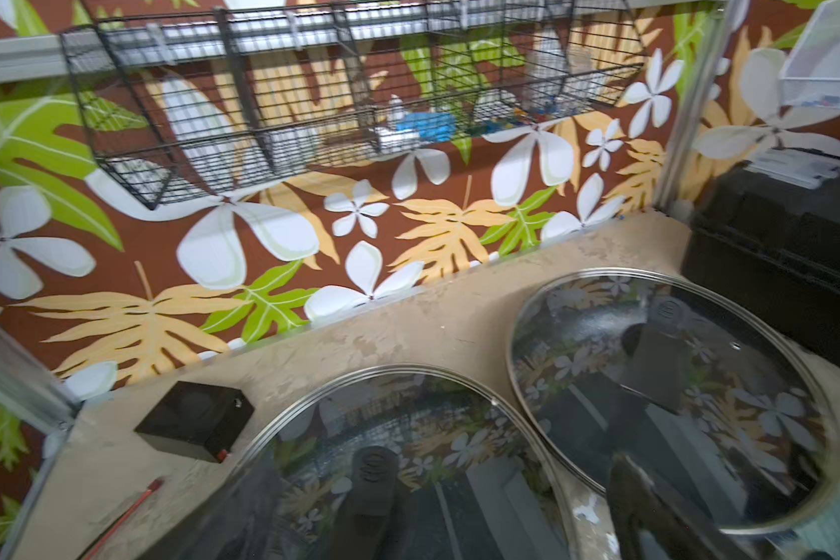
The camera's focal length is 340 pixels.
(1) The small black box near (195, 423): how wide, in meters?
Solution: 0.110 meters
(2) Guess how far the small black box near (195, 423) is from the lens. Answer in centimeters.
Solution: 40.0 centimeters
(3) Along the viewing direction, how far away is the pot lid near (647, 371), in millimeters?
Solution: 255 millimeters
